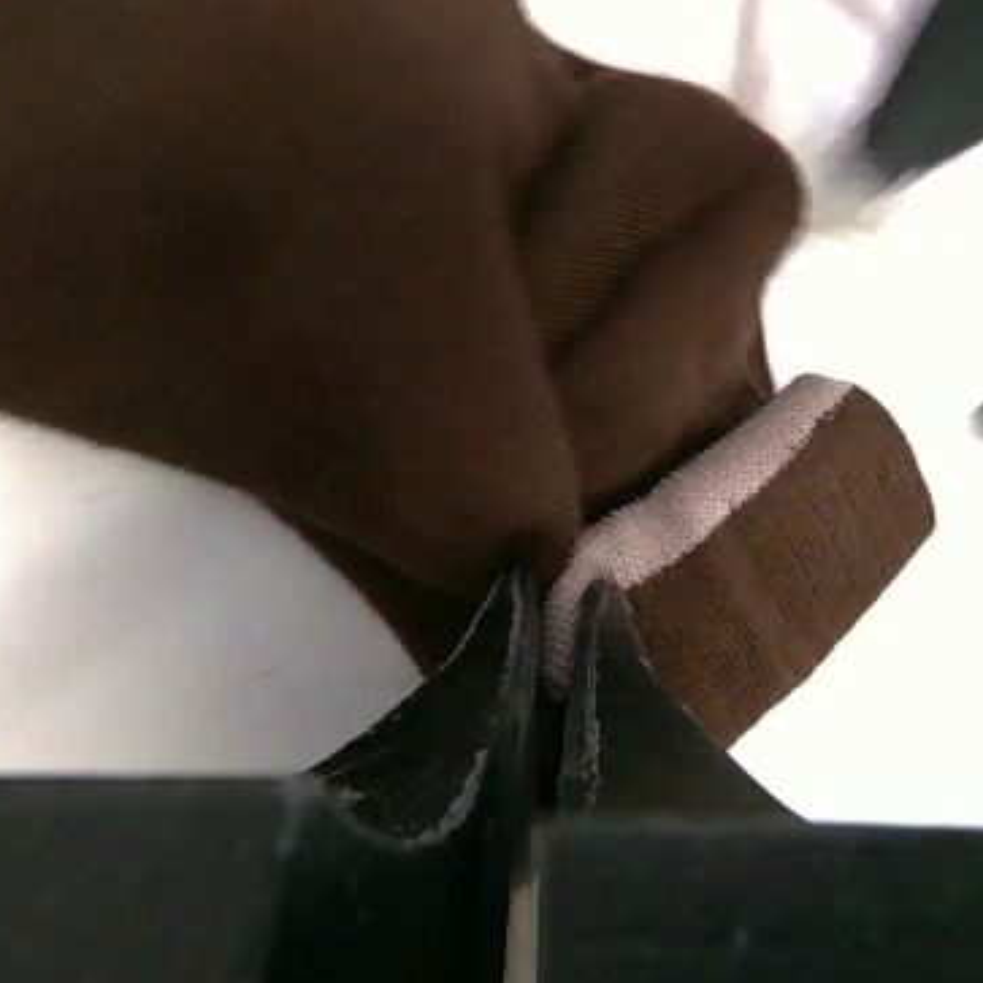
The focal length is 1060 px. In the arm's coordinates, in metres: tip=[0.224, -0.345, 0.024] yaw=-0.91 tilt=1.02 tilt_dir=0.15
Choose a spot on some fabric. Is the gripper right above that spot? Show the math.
Fabric: pixel (174, 147)
Going straight down, the gripper lands at: (515, 591)
Error right in the picture ~ -0.052 m
Error up in the picture ~ 0.056 m
Picture right, in the arm's axes = (cos(yaw), sin(yaw)) = (cos(-0.91), sin(-0.91)) = (0.614, -0.790)
Picture up, in the arm's axes = (-sin(yaw), cos(yaw)) = (0.790, 0.614)
Move = error right * picture right + error up * picture up = -0.052 * (0.614, -0.790) + 0.056 * (0.790, 0.614) = (0.012, 0.075) m
Target = tip + move = (0.224, -0.345) + (0.012, 0.075) = (0.236, -0.270) m
Distance to move = sqrt(0.012**2 + 0.075**2) = 0.076 m
Lined up (within 0.02 m)? 0.076 >= 0.02, so no
